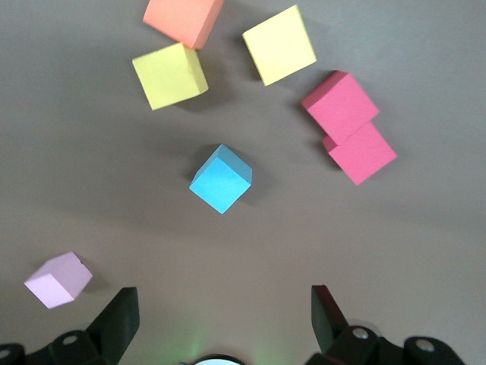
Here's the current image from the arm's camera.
Prompt: If the orange block at (186, 20) had been mistakenly moved to exactly where the yellow block at (279, 45) is, which way would it need to go back in the image, left or right? Answer in JSON.
Response: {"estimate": "left"}

Prompt: If this shot were displayed mirrored, like a selfie preview, is the orange block at (186, 20) on the left or right of the yellow block at (279, 45)? Answer in JSON.
Response: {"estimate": "right"}

Prompt: Rotate this image 180 degrees: would the orange block at (186, 20) then appear lower than the blue block at (223, 178)? Answer in JSON.
Response: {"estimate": "yes"}

Prompt: If you cut the photo vertically between the pink block at (59, 280) and the blue block at (223, 178), would the blue block at (223, 178) be on the right-hand piece? Answer in JSON.
Response: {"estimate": "yes"}

Prompt: To move the view from the pink block at (59, 280) over to the blue block at (223, 178), should the camera pan right or left? Answer in JSON.
Response: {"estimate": "right"}

Prompt: Trimming the picture strip by strip from its bottom, does the blue block at (223, 178) survive longer than the yellow block at (279, 45)? Answer in JSON.
Response: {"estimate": "no"}

